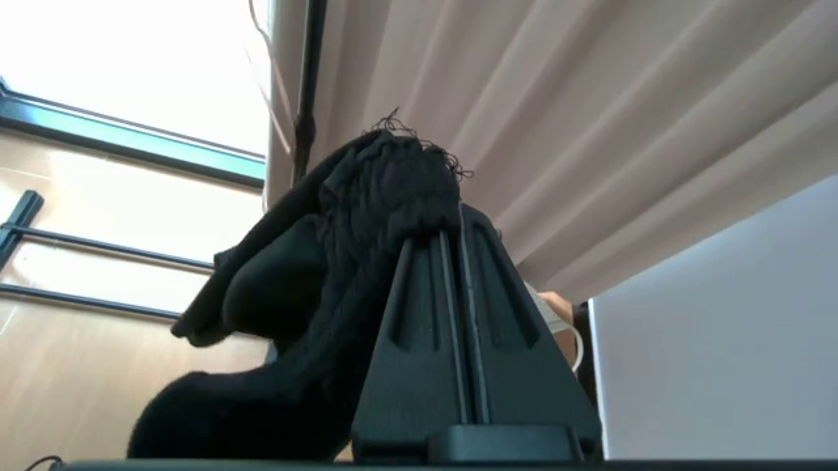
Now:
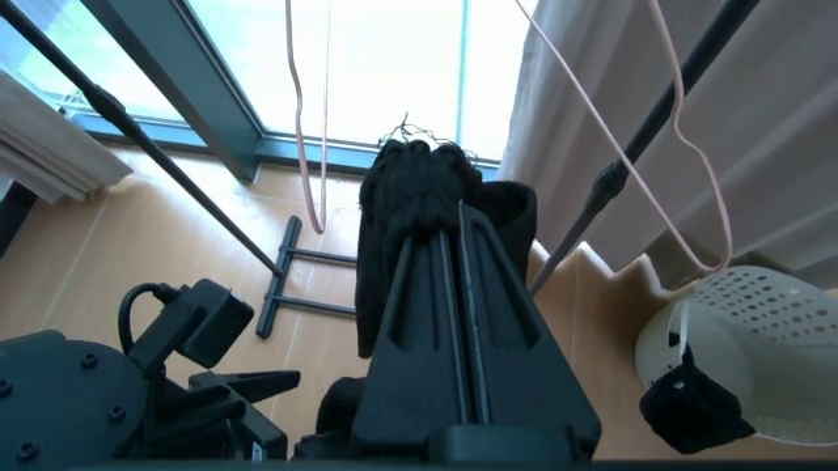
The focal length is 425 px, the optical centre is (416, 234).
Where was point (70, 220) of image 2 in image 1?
out of view
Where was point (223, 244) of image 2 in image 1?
out of view
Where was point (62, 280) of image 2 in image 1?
out of view
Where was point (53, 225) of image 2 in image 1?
out of view
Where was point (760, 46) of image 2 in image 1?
[440, 44]
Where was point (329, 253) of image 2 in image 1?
[75, 236]
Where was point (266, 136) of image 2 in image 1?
[8, 97]
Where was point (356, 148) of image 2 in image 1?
[129, 127]
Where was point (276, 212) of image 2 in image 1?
[9, 185]
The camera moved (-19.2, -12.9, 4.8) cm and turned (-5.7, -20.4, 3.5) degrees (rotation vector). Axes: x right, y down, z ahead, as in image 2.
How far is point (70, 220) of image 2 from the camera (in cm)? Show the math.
Match in image 1: out of view, so can't triangulate
Estimated depth ~ 134.1 cm
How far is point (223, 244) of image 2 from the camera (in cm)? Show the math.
Match in image 1: out of view, so can't triangulate
Estimated depth ~ 128.9 cm
